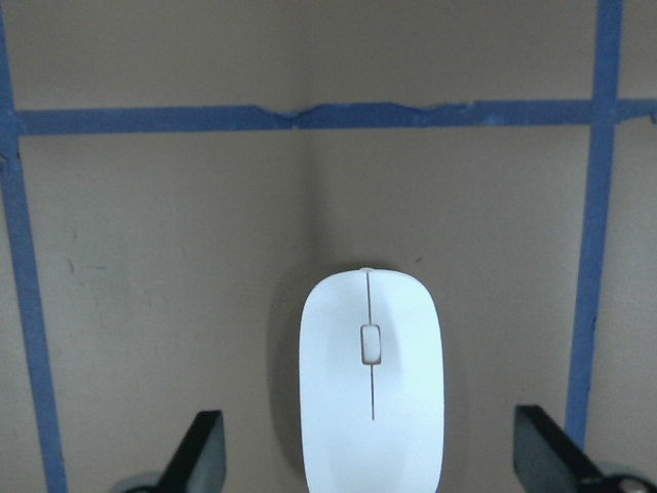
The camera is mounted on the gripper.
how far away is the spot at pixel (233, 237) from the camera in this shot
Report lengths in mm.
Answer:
around 199 mm
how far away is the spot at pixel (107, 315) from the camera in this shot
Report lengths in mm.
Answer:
around 207 mm
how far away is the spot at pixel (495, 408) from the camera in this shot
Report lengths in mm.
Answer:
around 215 mm
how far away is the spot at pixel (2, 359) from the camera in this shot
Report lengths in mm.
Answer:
around 211 mm
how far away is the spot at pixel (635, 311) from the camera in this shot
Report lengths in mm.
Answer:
around 206 mm
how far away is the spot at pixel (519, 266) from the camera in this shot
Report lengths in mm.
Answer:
around 202 mm
